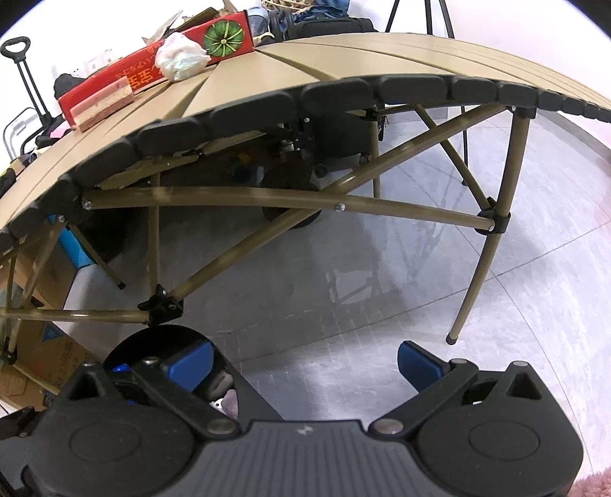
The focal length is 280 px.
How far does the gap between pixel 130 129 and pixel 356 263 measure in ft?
2.03

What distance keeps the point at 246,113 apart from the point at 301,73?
0.141 ft

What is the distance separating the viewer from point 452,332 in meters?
0.48

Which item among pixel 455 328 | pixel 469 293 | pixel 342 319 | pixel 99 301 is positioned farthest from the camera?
pixel 99 301

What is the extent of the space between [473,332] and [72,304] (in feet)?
4.07

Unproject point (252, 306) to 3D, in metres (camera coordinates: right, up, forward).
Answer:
(-0.127, -0.071, 0.650)

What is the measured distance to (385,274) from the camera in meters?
0.65

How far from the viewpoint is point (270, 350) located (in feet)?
1.88

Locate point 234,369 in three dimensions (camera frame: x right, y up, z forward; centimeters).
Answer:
(-7.2, -9.2, 26.3)

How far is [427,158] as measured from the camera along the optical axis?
958 mm

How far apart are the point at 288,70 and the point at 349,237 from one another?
0.64 metres

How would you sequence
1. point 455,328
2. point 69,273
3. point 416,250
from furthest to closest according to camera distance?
point 69,273
point 416,250
point 455,328

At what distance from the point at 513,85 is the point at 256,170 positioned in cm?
107.4

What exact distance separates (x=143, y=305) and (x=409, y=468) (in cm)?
29.9

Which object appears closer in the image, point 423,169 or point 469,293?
point 469,293

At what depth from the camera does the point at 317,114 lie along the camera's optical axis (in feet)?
0.29

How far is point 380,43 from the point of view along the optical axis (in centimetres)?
19.6

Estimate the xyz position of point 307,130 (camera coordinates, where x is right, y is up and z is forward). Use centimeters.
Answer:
(0.1, 34.8, 61.7)

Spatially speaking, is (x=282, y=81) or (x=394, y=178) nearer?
(x=282, y=81)

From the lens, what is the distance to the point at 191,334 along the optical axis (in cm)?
29.3

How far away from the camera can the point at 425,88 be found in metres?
0.08

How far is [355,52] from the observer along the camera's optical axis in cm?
14.2

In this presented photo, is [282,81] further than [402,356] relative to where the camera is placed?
No
